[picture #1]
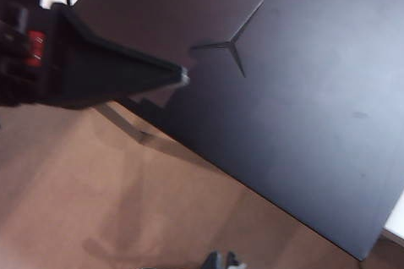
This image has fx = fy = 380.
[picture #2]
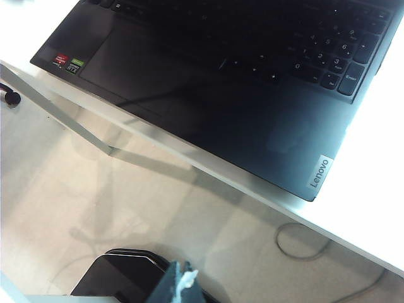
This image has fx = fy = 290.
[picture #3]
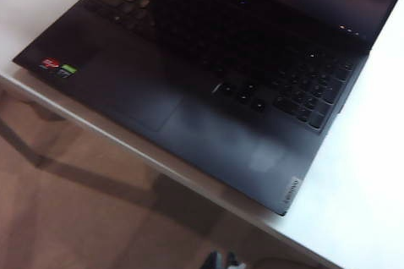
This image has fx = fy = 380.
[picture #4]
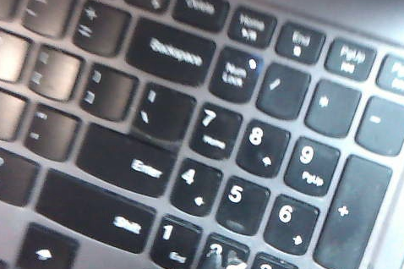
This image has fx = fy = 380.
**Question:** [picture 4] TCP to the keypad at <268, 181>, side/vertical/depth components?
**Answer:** Right by 1.2 cm / up by 0.1 cm / forward by 2.5 cm.

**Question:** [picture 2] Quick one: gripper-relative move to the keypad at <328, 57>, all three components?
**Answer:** Right by 12.3 cm / up by 1.3 cm / forward by 22.6 cm.

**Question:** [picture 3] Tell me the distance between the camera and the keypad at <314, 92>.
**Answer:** 45.1 cm.

